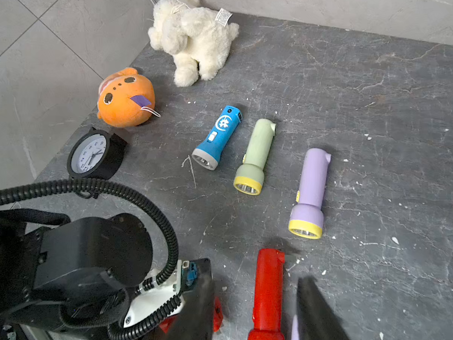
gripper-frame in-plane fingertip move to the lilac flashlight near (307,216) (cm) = 6.3 right and 14.5 down
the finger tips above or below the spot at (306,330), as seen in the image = above
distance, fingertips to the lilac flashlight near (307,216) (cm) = 25.4
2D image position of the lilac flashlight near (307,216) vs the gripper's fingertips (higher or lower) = higher
